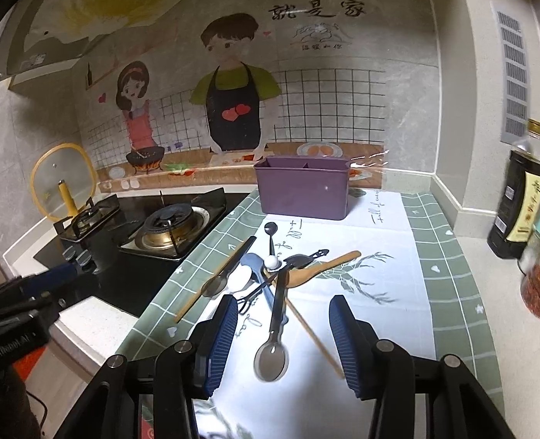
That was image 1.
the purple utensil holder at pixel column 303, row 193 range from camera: 0.463 m
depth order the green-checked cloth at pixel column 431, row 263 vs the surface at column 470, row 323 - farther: the green-checked cloth at pixel column 431, row 263
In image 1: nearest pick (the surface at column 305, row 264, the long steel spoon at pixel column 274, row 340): the long steel spoon at pixel column 274, row 340
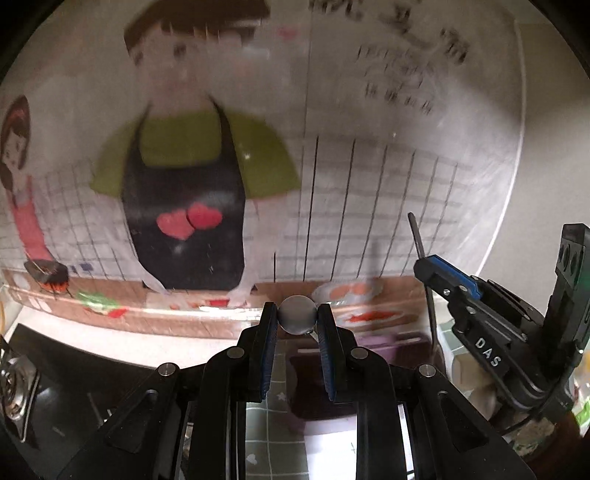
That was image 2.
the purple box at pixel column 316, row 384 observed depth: 0.216 m
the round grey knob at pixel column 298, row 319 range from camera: 0.113 m
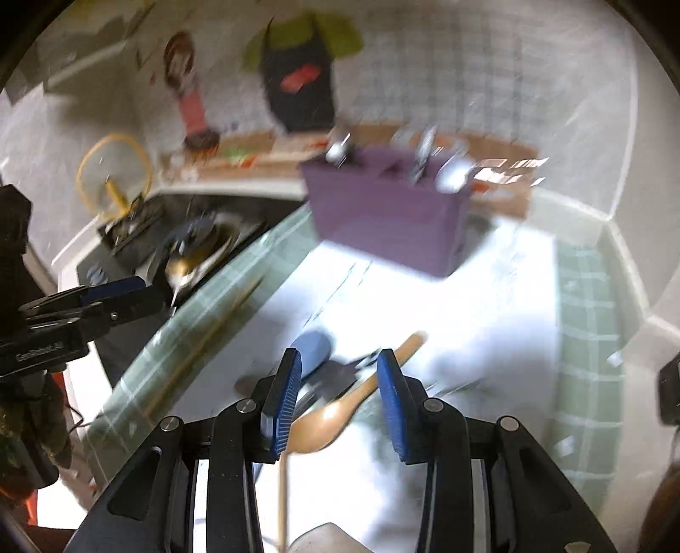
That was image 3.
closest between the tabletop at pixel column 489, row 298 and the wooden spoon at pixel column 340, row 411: the wooden spoon
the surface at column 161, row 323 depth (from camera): 0.274 m
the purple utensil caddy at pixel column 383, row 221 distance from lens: 0.255 m
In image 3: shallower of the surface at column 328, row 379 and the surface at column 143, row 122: the surface at column 328, row 379
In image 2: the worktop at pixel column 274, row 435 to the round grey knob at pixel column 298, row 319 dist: 0.228 m
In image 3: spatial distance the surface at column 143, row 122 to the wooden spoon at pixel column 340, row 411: 1.164 m
